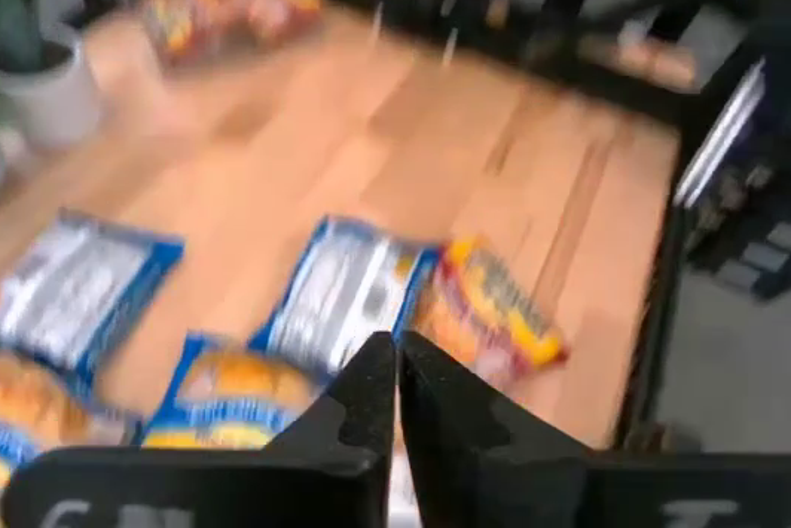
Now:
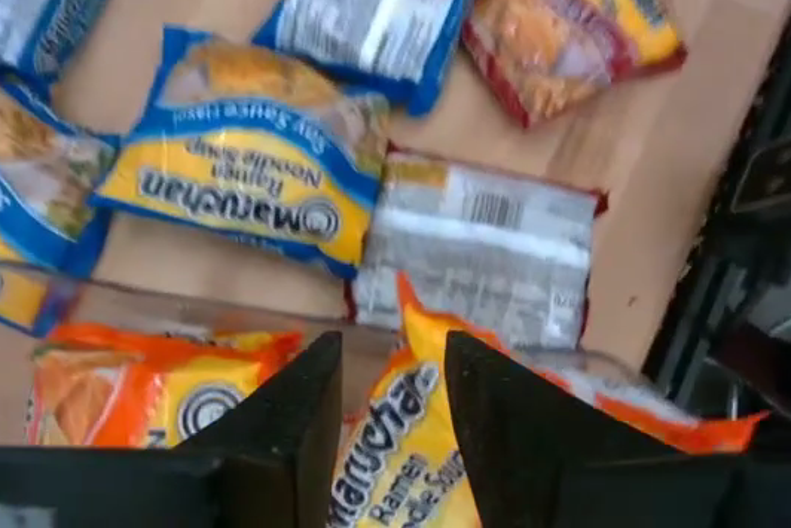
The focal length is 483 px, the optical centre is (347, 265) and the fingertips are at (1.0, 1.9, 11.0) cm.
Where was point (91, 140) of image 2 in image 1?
[119, 420]
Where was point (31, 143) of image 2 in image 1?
[74, 426]
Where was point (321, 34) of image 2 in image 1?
[301, 344]
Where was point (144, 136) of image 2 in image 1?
[163, 426]
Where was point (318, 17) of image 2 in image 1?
[299, 331]
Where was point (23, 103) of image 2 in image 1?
[73, 394]
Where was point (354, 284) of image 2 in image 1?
out of view
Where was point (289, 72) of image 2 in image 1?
[276, 376]
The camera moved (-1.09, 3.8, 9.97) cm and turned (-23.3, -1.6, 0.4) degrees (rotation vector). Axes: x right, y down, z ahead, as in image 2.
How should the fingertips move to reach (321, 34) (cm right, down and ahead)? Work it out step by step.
Match in image 1: (301, 344)
Lens distortion: small
With the camera's turn undone = (301, 344) rotated by (23.3, 1.6, -0.4) degrees = (314, 145)
Shift in y = 145 - 34 = 111 px
Pixels from centre = 145 - 265 = -120 px
Depth = (focal length * move down - pixels from centre * move ahead) / shift = (483 * 3.8 - (-120) * 9.97) / 111 = (1835.4 - (-1196.4)) / 111 = 3031.8 / 111 = 27.3 cm
Right of the camera = (x - centre x) * depth / focal length = (321 - 347) * 27.3 / 483 = -1.5 cm
Down from the camera = (y - centre y) * depth / focal length = (34 - 265) * 27.3 / 483 = -13.1 cm
Offset = (right, down, depth) - fingertips = (-1.5, -13.1, 27.3) - (1.0, 1.9, 11.0) = (-2.5, -15.0, 16.3) cm
Between the fingers? no
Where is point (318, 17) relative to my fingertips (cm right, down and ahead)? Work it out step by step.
Match in image 1: (299, 331)
Lens distortion: small
With the camera's turn undone = (299, 331) rotated by (23.3, 1.6, -0.4) degrees = (311, 131)
Shift in y = 131 - 17 = 114 px
Pixels from centre = 131 - 265 = -134 px
Depth = (focal length * move down - pixels from centre * move ahead) / shift = (483 * 3.8 - (-134) * 9.97) / 114 = (1835.4 - (-1335.98)) / 114 = 3171.38 / 114 = 27.8 cm
Right of the camera ~ -1.7 cm
Down from the camera ~ -14.4 cm
Offset = (right, down, depth) - fingertips = (-1.7, -14.4, 27.8) - (1.0, 1.9, 11.0) = (-2.7, -16.3, 16.8) cm
Between the fingers? no
